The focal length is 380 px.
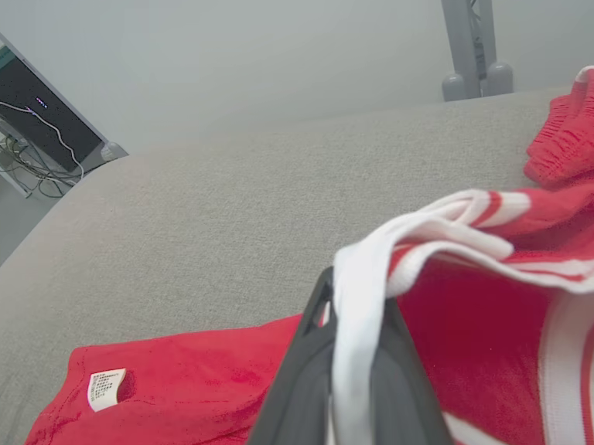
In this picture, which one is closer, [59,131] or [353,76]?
[353,76]

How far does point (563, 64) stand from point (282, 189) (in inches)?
19.79

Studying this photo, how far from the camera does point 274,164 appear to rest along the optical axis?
1.402ft

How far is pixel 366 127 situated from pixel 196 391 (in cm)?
29.5

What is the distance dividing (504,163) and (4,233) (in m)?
1.998

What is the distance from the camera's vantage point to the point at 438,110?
376 millimetres

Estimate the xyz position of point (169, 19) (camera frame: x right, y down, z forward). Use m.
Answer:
(-0.235, -0.378, 0.733)

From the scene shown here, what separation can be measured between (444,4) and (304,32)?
0.236 metres

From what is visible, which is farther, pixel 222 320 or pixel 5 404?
pixel 5 404

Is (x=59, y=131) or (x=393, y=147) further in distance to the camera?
(x=59, y=131)

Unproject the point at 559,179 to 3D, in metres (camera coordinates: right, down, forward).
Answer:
(0.154, -0.025, 0.207)

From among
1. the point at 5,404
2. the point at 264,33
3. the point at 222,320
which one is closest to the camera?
the point at 222,320

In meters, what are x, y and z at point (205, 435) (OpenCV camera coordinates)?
(-0.054, 0.129, 0.241)

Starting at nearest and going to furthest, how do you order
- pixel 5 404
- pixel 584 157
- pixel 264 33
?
pixel 584 157
pixel 5 404
pixel 264 33

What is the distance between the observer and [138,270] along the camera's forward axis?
0.405m

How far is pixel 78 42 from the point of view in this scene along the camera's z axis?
0.864 meters

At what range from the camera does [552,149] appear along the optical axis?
0.703ft

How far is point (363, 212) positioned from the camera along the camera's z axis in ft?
1.015

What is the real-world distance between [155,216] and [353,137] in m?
0.247

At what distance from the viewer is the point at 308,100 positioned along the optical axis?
768 mm

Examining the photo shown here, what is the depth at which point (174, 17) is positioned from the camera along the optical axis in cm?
72.6

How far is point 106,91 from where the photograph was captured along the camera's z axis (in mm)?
969
